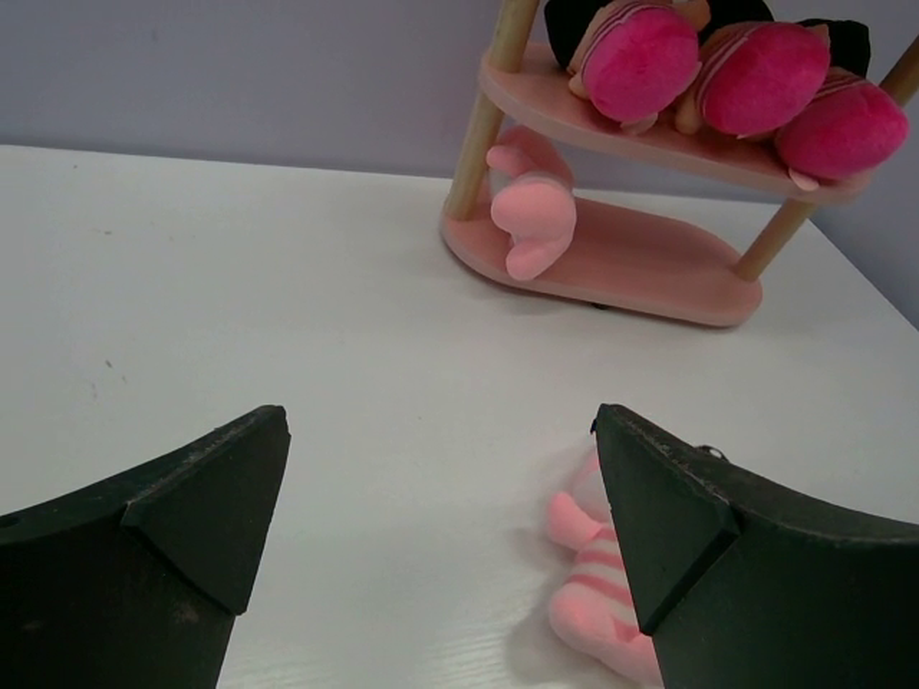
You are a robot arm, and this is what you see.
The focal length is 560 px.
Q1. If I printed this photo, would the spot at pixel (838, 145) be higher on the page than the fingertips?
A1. yes

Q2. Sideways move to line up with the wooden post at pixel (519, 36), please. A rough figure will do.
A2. 0.05 metres right

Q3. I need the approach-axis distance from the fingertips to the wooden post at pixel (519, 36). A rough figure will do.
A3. approx. 0.42 metres

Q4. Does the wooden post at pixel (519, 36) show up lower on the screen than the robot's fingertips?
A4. no

